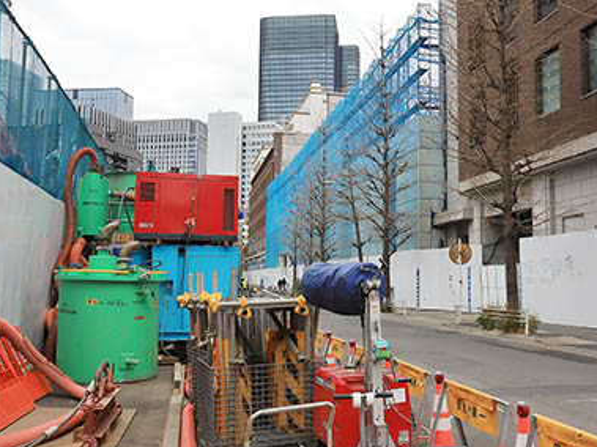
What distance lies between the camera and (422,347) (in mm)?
16547

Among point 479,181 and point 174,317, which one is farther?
point 479,181

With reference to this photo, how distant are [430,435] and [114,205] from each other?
10486mm

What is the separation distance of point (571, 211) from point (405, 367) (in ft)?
66.3

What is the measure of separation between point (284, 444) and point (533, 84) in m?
26.1

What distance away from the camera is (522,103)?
91.4 ft

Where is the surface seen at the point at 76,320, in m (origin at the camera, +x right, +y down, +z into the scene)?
(-3.34, 1.46, 9.93)

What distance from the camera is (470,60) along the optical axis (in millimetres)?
24249

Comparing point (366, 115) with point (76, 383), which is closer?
point (76, 383)

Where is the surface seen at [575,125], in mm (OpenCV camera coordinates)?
(10900, -3870, 24785)

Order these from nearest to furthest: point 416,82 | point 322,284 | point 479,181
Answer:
point 322,284 < point 479,181 < point 416,82

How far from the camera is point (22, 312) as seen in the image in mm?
10683

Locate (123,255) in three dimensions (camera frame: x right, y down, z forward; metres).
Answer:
(-3.27, 0.60, 12.28)

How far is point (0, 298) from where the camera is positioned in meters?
9.43

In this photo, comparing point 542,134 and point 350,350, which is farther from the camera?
point 542,134

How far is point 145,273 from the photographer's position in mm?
10204

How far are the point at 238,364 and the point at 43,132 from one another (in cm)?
896

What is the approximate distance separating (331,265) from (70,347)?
604 centimetres

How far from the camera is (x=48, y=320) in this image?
12.0m

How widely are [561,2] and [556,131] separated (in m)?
5.12

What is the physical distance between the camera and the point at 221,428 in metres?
5.62

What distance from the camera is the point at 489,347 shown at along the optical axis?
55.5ft

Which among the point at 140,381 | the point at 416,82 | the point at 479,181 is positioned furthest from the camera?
the point at 416,82
